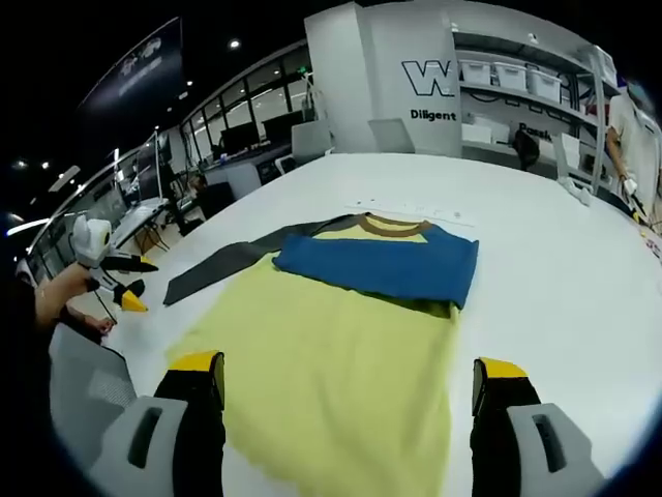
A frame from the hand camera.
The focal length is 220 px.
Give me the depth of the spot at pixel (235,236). 48 cm.
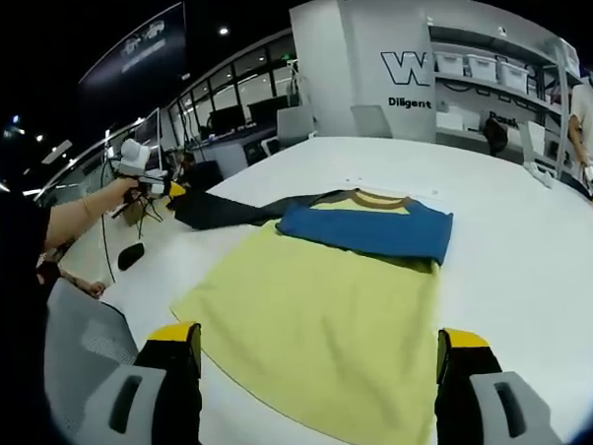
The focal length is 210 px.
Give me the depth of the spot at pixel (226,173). 243 cm.
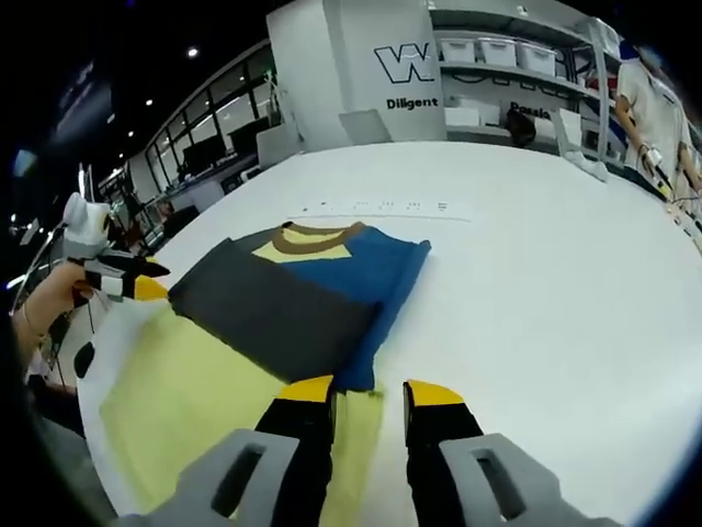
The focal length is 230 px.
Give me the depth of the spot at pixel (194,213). 187 cm.
